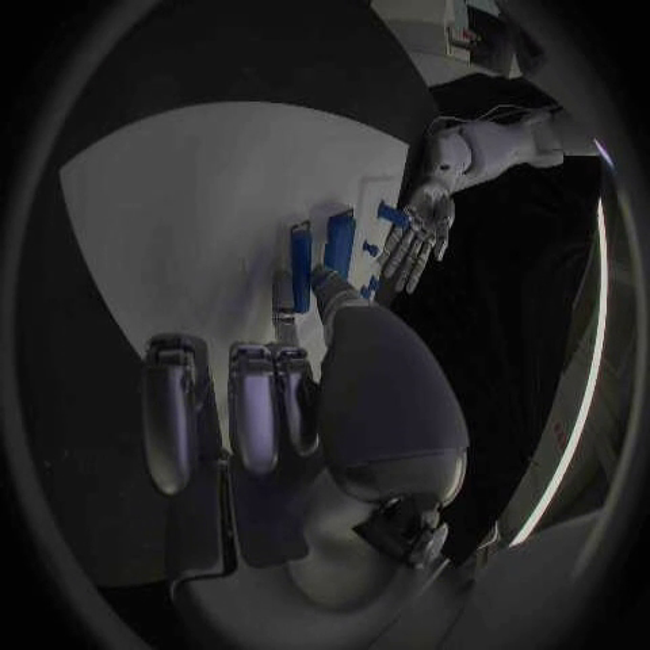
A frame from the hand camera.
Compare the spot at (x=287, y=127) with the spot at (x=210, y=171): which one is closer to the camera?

The spot at (x=210, y=171)

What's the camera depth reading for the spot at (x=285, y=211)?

13.9 centimetres

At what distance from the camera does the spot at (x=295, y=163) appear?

12.5 centimetres

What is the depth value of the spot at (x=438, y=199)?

29.5 centimetres

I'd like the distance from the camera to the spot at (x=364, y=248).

27.5 centimetres

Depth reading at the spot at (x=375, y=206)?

26.6 centimetres

